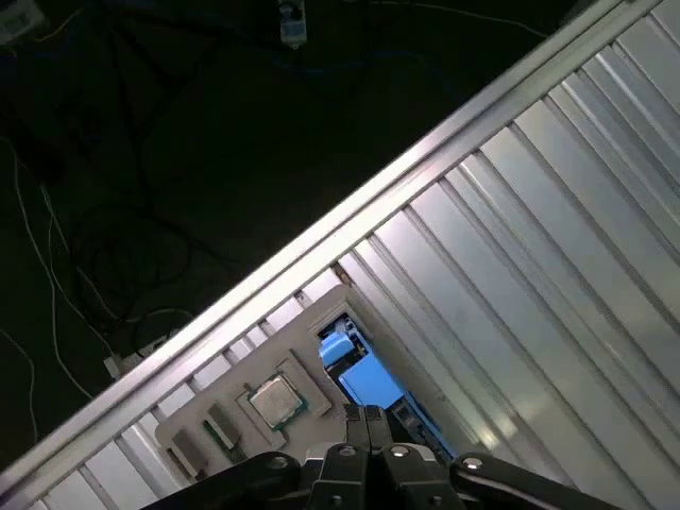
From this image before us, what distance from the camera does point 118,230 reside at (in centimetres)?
120.6

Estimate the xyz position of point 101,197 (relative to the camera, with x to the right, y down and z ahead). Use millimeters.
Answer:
(-690, -184, 1207)

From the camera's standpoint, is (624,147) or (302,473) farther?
(624,147)

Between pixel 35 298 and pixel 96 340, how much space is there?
0.221 meters

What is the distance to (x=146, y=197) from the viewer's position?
47.44 inches

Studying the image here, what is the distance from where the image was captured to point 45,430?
1197mm

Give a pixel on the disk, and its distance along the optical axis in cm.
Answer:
[367,381], 20.4 cm

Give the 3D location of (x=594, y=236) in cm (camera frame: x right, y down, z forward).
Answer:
(22.4, -2.1, 36.7)

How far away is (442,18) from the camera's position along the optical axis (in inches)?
48.19

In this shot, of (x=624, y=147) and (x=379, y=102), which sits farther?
(x=379, y=102)

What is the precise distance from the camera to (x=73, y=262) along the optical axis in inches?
47.62

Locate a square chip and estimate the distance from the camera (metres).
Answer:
(274, 401), 0.340 metres

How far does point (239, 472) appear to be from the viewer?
0.342 ft

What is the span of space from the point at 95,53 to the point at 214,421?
128.9 cm

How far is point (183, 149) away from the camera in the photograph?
1.207 meters

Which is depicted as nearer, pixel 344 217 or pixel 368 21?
pixel 344 217

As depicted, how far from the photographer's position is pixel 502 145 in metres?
0.370

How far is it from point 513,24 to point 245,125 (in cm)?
84.2

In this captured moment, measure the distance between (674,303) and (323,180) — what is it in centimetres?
94.7
